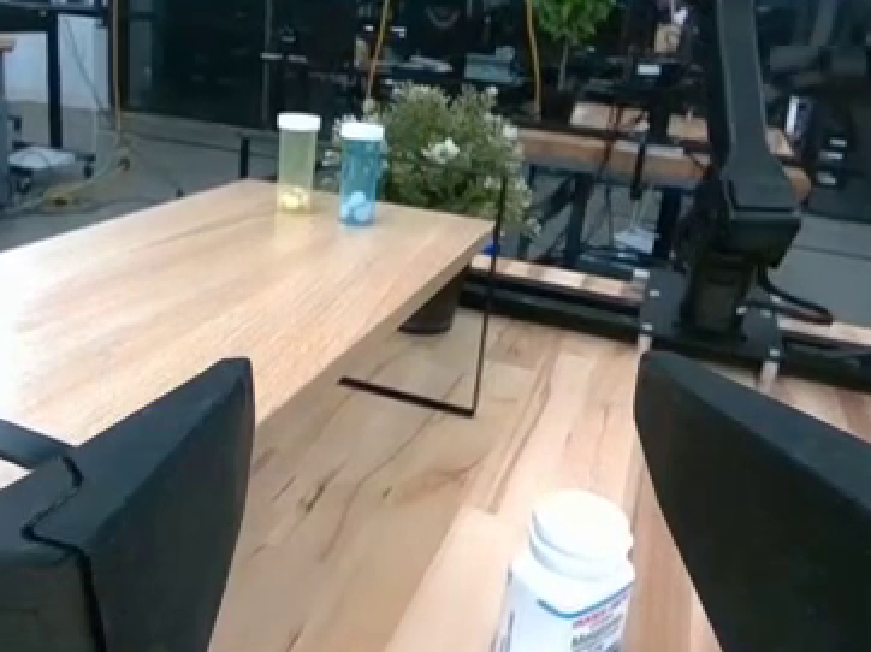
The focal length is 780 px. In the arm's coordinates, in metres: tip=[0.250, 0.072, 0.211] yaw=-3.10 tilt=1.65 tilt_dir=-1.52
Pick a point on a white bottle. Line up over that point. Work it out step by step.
White bottle: at (571, 571)
Going straight down, the gripper lands: below the image
Offset right in the image ≈ 0.084 m
Offset up in the image ≈ 0.166 m
Image right, in the arm's axes = (cos(yaw), sin(yaw)) = (cos(-3.10), sin(-3.10)) = (-0.999, -0.042)
Image up, in the arm's axes = (-sin(yaw), cos(yaw)) = (0.042, -0.999)
Move = offset right · image right + offset up · image up = 0.084 · (-0.999, -0.042) + 0.166 · (0.042, -0.999) = (-0.077, -0.169) m
Goal = tip + move = (0.250, 0.072) + (-0.077, -0.169) = (0.173, -0.097) m
Distance to move = √((-0.077)² + (-0.169)²) = 0.186 m
Lined up already (within 0.02 m)? 0.186 ≥ 0.02, so no
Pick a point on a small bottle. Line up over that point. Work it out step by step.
Small bottle: at (362, 135)
Going straight down, the gripper lands: below the image
Offset right in the image ≈ -0.016 m
Offset up in the image ≈ 0.381 m
Image right, in the arm's axes = (cos(yaw), sin(yaw)) = (cos(-3.10), sin(-3.10)) = (-0.999, -0.042)
Image up, in the arm's axes = (-sin(yaw), cos(yaw)) = (0.042, -0.999)
Move = offset right · image right + offset up · image up = -0.016 · (-0.999, -0.042) + 0.381 · (0.042, -0.999) = (0.032, -0.380) m
Goal = tip + move = (0.250, 0.072) + (0.032, -0.380) = (0.282, -0.308) m
Distance to move = √(0.032² + (-0.380)²) = 0.381 m
Lined up already (within 0.02 m)? 0.381 ≥ 0.02, so no
